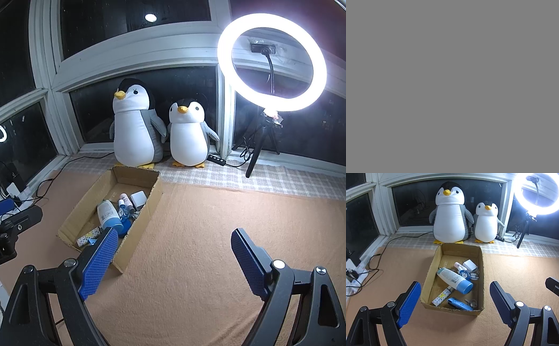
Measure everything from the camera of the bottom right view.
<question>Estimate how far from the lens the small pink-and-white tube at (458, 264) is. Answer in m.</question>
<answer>Maybe 0.388 m.</answer>
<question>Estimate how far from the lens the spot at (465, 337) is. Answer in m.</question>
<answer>Maybe 0.235 m.</answer>
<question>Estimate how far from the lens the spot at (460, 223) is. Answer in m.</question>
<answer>Maybe 0.465 m.</answer>
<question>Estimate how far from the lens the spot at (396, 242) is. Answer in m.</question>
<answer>Maybe 0.562 m.</answer>
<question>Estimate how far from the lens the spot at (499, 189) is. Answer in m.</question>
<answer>Maybe 0.428 m.</answer>
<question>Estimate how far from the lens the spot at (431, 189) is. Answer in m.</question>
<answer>Maybe 0.475 m.</answer>
